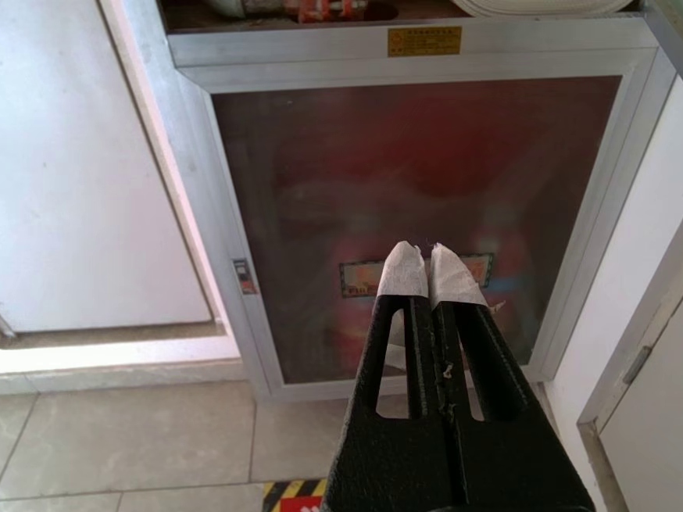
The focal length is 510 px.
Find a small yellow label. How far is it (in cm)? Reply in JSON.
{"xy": [413, 41], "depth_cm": 62.8}
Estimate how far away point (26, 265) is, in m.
1.121
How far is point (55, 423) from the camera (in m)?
1.323
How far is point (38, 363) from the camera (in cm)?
132.4
